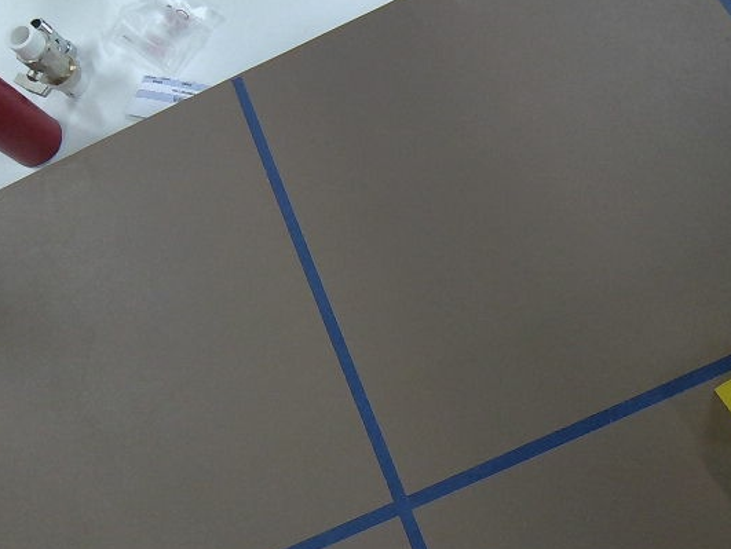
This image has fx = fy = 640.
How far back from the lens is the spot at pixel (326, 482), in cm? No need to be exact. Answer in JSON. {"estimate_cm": 47}
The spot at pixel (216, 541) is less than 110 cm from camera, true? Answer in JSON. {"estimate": true}
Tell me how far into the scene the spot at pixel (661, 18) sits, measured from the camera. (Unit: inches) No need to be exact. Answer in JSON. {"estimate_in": 20}
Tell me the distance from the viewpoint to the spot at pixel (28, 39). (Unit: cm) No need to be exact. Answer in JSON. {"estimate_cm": 68}
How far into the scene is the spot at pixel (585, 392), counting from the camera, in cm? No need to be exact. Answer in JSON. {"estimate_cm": 45}
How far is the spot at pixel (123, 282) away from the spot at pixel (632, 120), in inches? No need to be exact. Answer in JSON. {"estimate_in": 17}
